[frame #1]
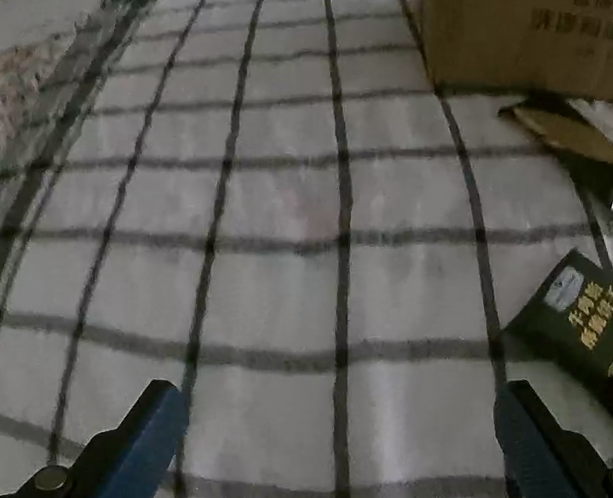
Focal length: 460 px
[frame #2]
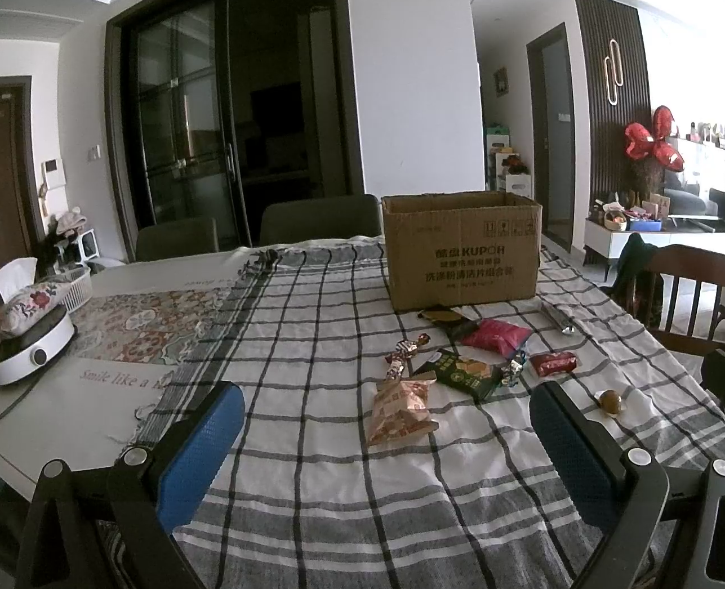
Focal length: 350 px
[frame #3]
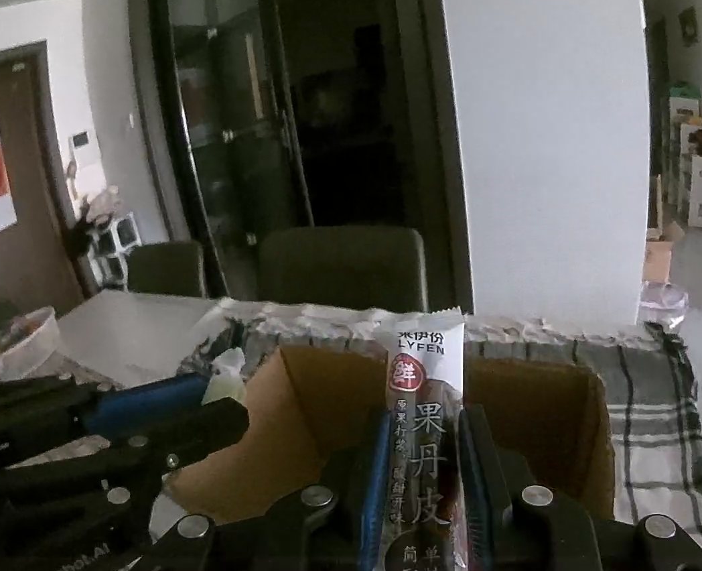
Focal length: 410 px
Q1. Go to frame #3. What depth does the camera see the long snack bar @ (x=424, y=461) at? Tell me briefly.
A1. Roughly 0.101 m from the viewpoint.

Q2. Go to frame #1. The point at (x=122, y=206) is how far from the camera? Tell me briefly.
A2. Around 0.227 m.

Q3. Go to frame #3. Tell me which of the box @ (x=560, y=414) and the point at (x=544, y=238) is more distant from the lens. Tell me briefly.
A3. Probably the point at (x=544, y=238).

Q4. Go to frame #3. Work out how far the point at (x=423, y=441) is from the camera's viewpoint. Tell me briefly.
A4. I'd say 0.106 m.

